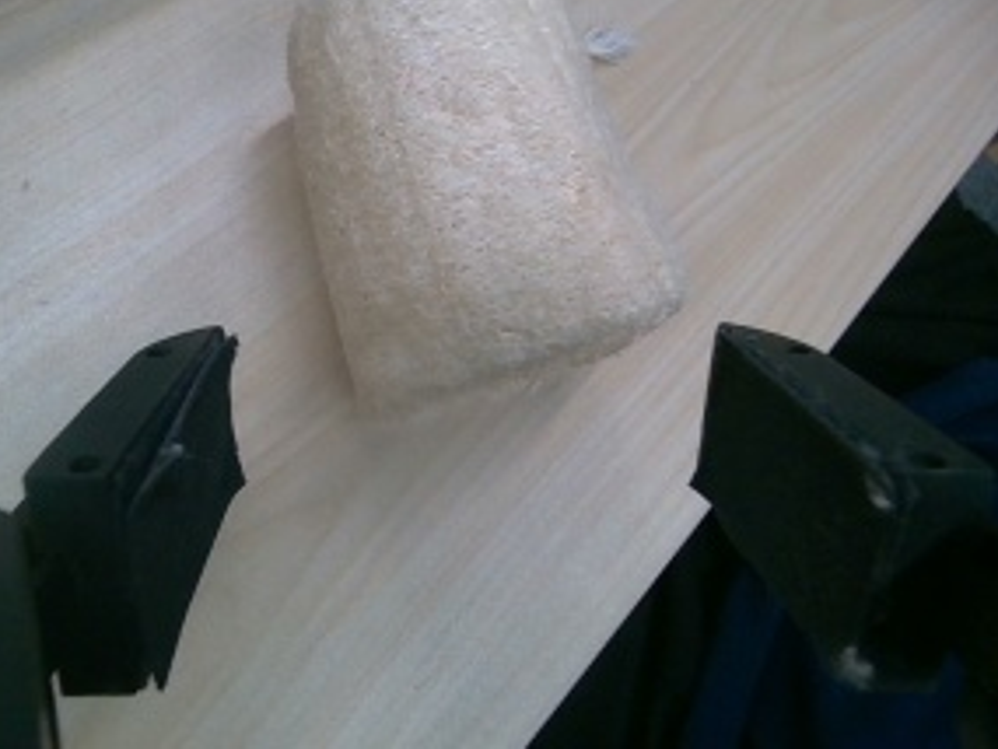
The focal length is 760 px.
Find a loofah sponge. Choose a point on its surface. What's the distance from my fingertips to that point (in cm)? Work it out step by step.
Where the fingertips would meet: at (460, 379), depth ≈ 11.4 cm
Loofah sponge: at (502, 271), depth ≈ 12.1 cm
Forward = object depth - fingertip depth = 12.1 - 11.4 = 0.7 cm
Right of the fingertips ≈ 0.7 cm
Down from the fingertips ≈ -1.7 cm
Total distance = √(forward² + right² + down²) = √(0.7² + 0.7² + (-1.7)²) = 2.0 cm
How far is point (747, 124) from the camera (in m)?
0.230
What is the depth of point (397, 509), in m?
0.171
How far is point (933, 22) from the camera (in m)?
0.273
